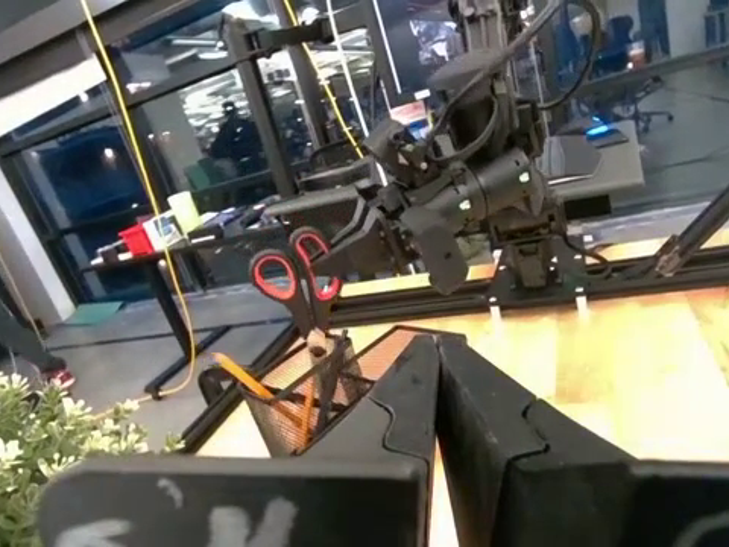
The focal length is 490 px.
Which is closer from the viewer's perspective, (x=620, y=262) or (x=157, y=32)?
(x=620, y=262)

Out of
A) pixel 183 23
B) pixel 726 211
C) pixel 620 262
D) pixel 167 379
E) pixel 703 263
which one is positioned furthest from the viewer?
pixel 183 23

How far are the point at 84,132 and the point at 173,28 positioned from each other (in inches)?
41.54

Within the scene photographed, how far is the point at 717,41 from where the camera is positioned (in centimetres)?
268.4

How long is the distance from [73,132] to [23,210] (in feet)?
2.81

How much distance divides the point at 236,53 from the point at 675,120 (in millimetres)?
2803

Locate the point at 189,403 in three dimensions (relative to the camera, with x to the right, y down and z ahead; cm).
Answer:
(-85.5, 63.4, 241.1)

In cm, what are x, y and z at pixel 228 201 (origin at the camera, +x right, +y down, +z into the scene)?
(-97.2, -51.6, 355.8)

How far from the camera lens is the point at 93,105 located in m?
3.49

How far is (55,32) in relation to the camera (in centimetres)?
324.9

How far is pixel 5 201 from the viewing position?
384.2cm

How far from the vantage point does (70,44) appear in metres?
3.31

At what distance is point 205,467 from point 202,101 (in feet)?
12.17

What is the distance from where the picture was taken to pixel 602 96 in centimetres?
293.5

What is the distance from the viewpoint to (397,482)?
0.04 metres

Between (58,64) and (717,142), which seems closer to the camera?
(717,142)

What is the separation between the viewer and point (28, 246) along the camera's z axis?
154.79 inches

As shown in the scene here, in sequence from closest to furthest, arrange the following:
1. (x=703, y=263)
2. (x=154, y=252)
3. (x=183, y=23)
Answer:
(x=703, y=263) → (x=154, y=252) → (x=183, y=23)

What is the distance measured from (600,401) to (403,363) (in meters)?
0.41

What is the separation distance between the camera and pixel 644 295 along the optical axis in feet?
1.91

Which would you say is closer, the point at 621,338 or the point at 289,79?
the point at 621,338

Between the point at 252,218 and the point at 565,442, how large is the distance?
2.30 meters

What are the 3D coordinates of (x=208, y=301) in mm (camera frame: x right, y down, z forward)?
(-1192, 216, 3806)
